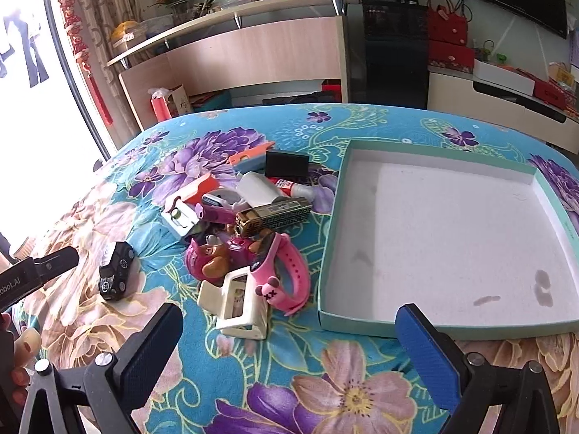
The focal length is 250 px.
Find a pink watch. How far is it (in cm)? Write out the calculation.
Pixel: (276, 244)
Opposite edges: (260, 246), (301, 308)
Apparent size = sqrt((301 - 260)^2 + (308 - 246)^2) = 74 px
Physical size: about 5.5 cm
Distance from the camera = focal length * physical size / apparent size = 250 * 5.5 / 74 = 18.6 cm
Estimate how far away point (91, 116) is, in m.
1.105
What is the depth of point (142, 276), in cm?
23.6
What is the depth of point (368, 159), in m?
0.307
